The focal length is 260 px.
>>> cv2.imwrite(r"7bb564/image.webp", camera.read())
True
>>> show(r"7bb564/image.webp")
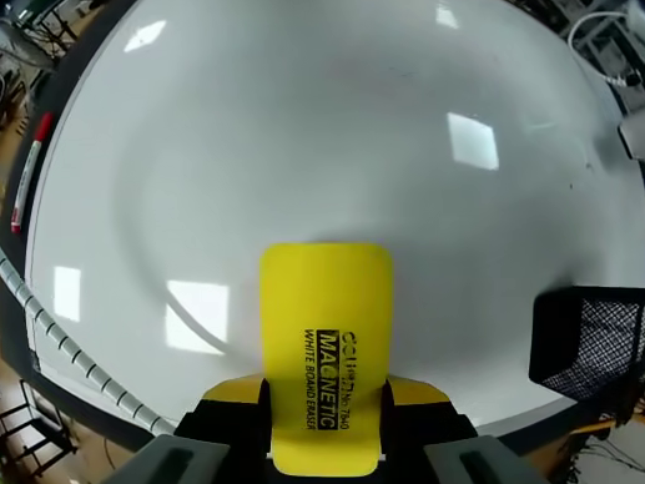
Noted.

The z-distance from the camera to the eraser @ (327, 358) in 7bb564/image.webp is 85 mm.
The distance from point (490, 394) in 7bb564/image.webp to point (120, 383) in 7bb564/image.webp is 269 mm.
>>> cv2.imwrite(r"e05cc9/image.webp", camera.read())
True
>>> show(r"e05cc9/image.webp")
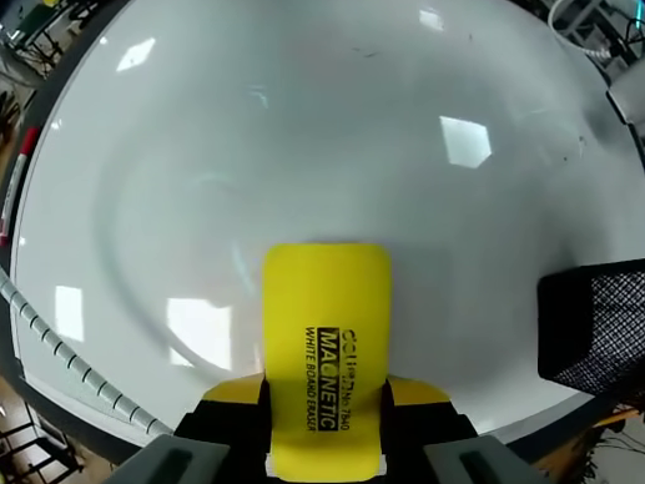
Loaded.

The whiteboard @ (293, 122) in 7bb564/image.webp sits 154 mm from the camera.
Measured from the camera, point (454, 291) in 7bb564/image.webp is 144 mm away.
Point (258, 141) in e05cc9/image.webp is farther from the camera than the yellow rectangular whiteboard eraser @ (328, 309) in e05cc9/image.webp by 48 mm.
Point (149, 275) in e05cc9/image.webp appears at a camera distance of 122 mm.
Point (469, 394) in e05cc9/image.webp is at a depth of 115 mm.
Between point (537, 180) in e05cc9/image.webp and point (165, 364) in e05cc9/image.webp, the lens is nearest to point (165, 364) in e05cc9/image.webp.
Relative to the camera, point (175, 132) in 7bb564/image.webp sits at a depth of 150 mm.
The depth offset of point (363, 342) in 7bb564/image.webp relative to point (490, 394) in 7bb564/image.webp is -51 mm.
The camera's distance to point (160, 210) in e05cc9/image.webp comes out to 128 mm.
